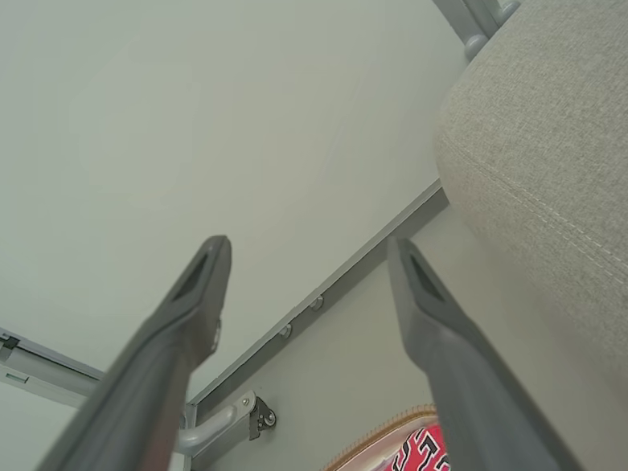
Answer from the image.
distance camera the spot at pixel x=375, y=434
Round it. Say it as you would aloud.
Forty-six centimetres

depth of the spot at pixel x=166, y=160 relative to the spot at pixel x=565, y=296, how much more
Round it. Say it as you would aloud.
Thirty-eight centimetres

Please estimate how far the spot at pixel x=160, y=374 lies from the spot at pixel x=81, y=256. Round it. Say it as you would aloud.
Seventy-four centimetres

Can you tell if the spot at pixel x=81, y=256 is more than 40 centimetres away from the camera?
Yes

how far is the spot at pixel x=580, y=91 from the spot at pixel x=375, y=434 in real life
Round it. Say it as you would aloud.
Forty centimetres

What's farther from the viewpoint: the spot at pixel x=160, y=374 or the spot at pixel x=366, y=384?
The spot at pixel x=366, y=384

